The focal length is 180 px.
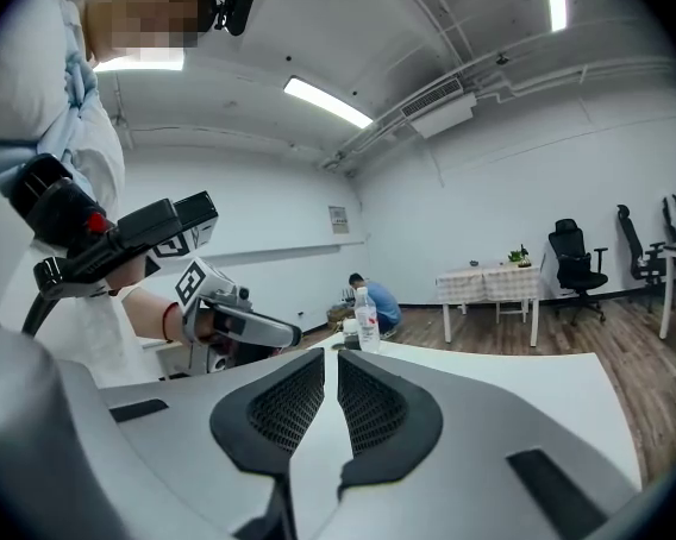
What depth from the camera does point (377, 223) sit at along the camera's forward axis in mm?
3579

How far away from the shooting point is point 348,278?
137.65 inches

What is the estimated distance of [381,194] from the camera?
338.9 centimetres

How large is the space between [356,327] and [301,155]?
10.475ft

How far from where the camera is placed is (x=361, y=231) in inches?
148.68

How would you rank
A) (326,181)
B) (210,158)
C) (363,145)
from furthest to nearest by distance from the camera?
(326,181) → (363,145) → (210,158)

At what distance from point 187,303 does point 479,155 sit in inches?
136.82

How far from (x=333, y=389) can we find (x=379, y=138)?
342.4 centimetres

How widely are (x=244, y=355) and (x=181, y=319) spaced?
117 millimetres

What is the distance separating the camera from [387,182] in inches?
127.92

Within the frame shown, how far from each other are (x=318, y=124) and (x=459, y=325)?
141.10 inches

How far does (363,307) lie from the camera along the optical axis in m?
0.564

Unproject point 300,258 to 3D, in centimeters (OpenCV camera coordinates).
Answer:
(-61.4, -18.3, 289.1)

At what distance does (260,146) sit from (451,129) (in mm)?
3137

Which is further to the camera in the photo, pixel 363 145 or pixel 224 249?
pixel 363 145

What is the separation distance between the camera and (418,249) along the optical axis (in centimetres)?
307.1

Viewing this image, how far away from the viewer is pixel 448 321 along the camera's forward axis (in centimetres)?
179.7

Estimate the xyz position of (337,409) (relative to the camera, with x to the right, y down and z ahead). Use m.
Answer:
(0.001, 0.326, 0.363)

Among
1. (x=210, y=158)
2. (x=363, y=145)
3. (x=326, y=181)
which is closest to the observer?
(x=210, y=158)

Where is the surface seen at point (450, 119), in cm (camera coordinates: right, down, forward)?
(168.0, -216.9, 189.7)

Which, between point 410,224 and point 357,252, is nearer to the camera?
point 410,224

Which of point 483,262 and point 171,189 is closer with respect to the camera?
point 171,189

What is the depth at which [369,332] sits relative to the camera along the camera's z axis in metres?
0.562
